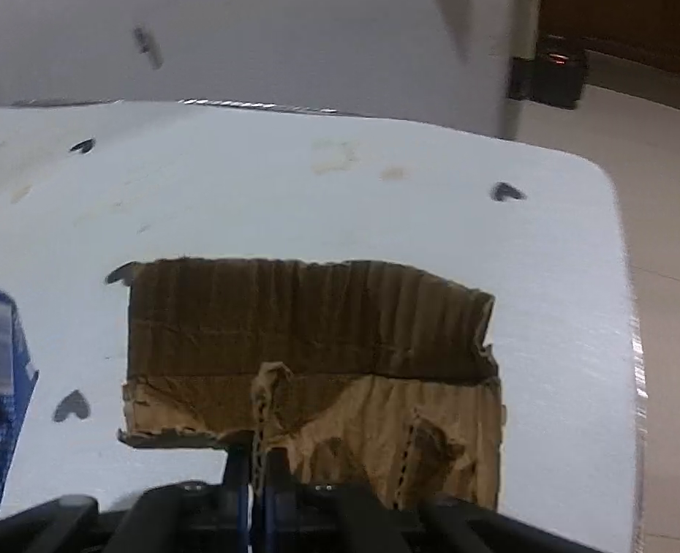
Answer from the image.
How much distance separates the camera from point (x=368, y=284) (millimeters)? 149
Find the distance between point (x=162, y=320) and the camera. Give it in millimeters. 137
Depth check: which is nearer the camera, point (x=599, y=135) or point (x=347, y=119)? point (x=347, y=119)
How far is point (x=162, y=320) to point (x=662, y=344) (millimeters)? 1467
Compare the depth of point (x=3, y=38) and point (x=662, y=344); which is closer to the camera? point (x=3, y=38)
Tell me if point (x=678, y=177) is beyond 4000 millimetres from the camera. No
